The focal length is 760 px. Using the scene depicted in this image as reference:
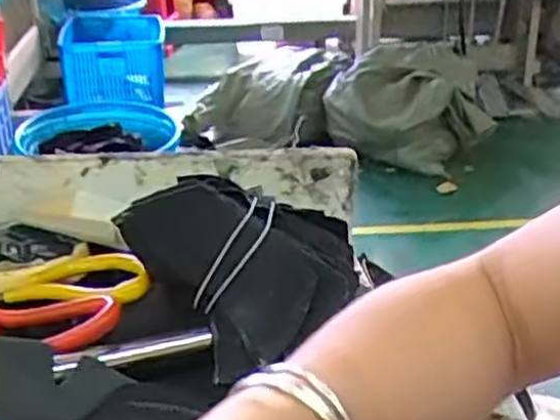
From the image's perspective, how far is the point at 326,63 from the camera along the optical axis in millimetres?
2502

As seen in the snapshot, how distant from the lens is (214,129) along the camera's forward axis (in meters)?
2.73

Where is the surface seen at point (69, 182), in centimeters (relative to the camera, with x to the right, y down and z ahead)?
(-17.0, -2.2, 61.2)

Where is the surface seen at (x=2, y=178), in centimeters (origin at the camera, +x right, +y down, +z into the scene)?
(-22.0, -2.5, 60.3)

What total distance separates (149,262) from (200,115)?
88.83 inches

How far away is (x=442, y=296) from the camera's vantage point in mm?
347

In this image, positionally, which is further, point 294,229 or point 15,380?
point 294,229

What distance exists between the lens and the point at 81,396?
433 millimetres

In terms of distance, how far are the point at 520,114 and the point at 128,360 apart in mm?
2487

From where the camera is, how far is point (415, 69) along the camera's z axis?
2.30 m

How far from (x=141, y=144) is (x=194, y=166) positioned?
1.86 metres

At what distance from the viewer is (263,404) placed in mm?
288

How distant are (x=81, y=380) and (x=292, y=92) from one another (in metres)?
2.08

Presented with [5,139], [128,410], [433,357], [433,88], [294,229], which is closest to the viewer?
[433,357]

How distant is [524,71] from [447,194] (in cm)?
72.9

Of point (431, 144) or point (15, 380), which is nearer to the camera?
point (15, 380)

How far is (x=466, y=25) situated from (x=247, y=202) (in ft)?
7.64

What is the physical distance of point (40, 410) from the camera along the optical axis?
430 millimetres

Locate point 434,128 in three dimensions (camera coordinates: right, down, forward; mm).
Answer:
(471, -248, 2333)

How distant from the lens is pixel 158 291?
19.51 inches

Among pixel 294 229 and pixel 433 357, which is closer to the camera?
pixel 433 357

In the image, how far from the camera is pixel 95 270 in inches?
20.97

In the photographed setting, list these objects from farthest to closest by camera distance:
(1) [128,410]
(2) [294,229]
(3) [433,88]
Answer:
(3) [433,88], (2) [294,229], (1) [128,410]
